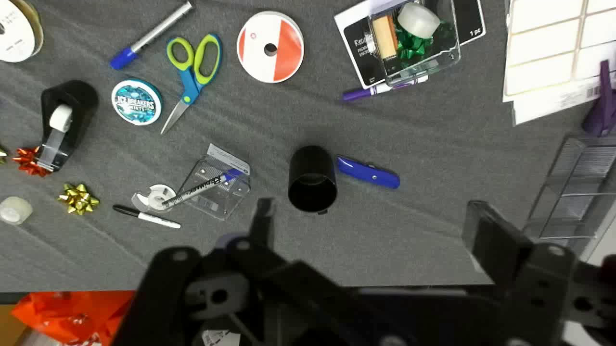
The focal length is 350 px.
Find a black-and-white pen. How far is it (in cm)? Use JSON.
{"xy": [149, 218], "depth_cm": 73.3}
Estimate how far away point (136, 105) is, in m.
0.584
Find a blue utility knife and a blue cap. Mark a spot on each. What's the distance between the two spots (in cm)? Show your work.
Blue utility knife: at (368, 172), depth ≈ 66.7 cm
Blue cap: at (232, 174), depth ≈ 64.8 cm
Gap across the image ≈ 25.2 cm
Depth gap = 66.7 − 64.8 = 1.9 cm
Total distance = √(gap across the image² + depth gap²) = √(25.2² + 1.9²) = 25.3 cm
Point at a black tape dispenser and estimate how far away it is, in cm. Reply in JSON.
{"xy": [76, 110], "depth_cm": 54.5}
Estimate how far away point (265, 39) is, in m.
0.533
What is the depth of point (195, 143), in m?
0.648
